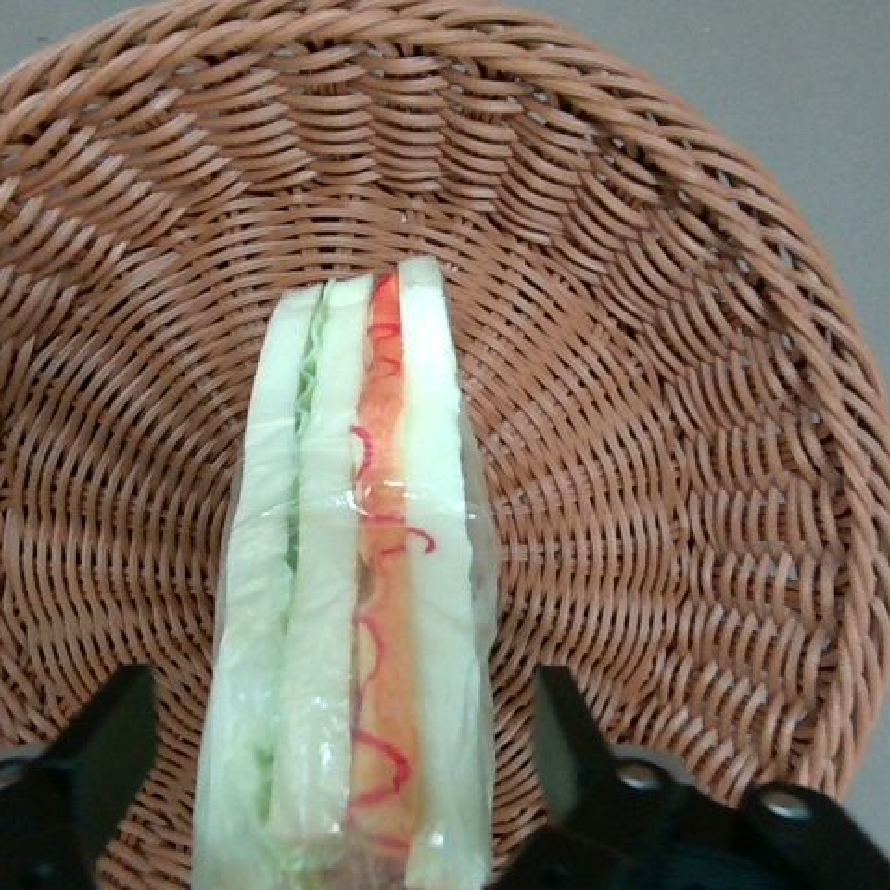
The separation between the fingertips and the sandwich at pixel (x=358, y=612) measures 4 centimetres.
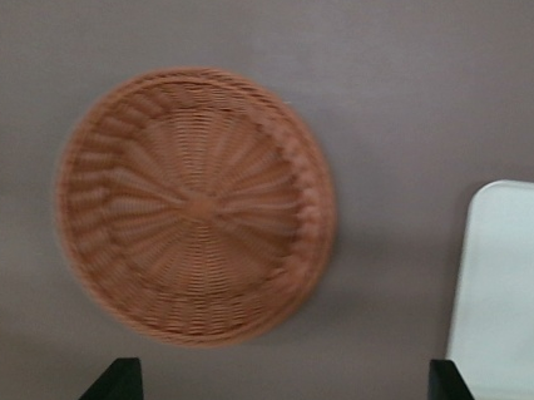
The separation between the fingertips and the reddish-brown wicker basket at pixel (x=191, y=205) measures 41 centimetres.
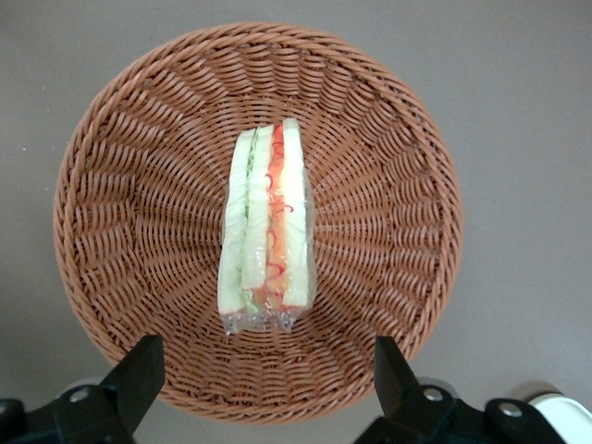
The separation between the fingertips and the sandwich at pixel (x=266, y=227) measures 7 centimetres.
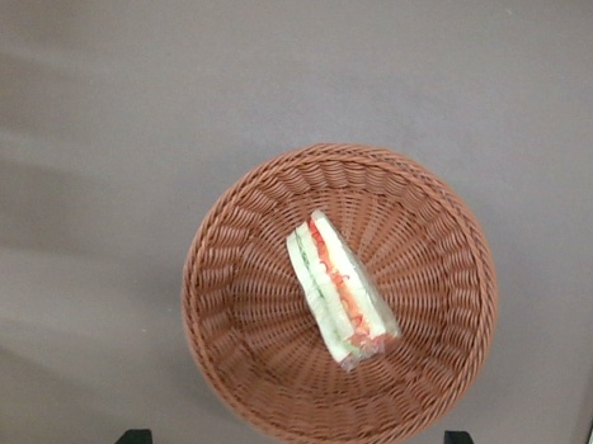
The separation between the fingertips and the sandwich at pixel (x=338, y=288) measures 25 centimetres.
